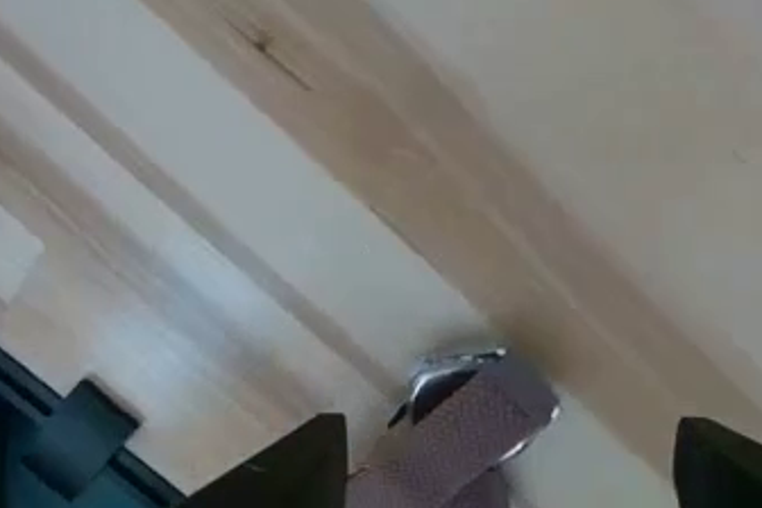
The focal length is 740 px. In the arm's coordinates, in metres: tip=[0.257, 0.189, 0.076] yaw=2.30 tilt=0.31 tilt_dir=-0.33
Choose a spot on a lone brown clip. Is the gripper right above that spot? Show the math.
Lone brown clip: at (454, 443)
Where the gripper would land: (581, 233)
Error right in the picture ≈ -0.027 m
Error up in the picture ≈ -0.055 m
Picture right, in the arm's axes = (cos(yaw), sin(yaw)) = (cos(2.30), sin(2.30)) = (-0.666, 0.746)
Picture up, in the arm's axes = (-sin(yaw), cos(yaw)) = (-0.746, -0.666)
Move = error right × picture right + error up × picture up = -0.027 × (-0.666, 0.746) + (-0.055) × (-0.746, -0.666) = (0.059, 0.016) m
Target = tip + move = (0.257, 0.189) + (0.059, 0.016) = (0.316, 0.205) m
Length of the move = √(0.059² + 0.016²) = 0.061 m
Lined up (within 0.02 m)? 0.061 ≥ 0.02, so no
